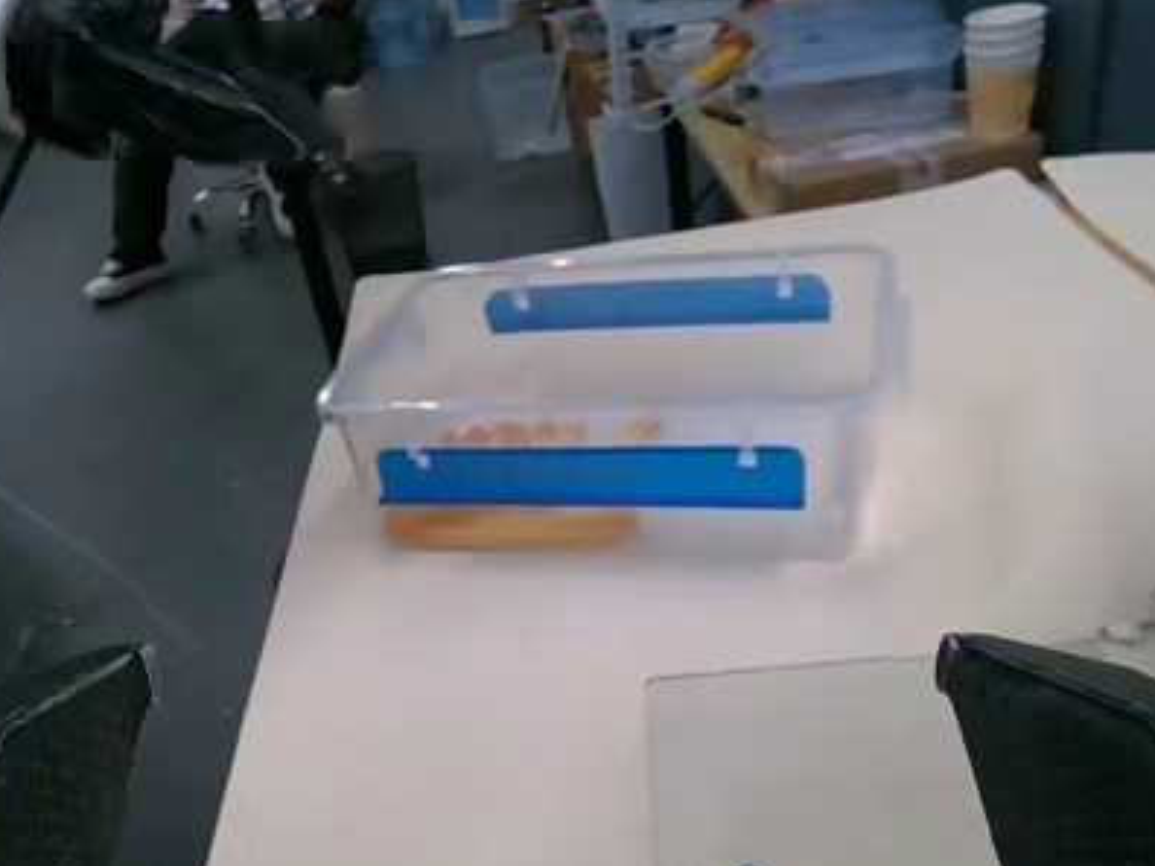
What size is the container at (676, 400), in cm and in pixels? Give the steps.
True span ≈ 19.7 cm
Opposite edges: (322, 400), (882, 400)
Apparent span = 882 - 322 = 560 px
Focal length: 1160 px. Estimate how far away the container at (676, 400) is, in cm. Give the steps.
Depth = focal length · true span / apparent span = 1160 · 19.7 / 560 = 40.8 cm
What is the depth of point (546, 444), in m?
0.391
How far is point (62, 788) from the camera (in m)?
0.081
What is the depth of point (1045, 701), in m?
0.086
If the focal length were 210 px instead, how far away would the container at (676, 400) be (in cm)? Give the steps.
Depth = focal length · true span / apparent span = 210 · 19.7 / 560 = 7.4 cm
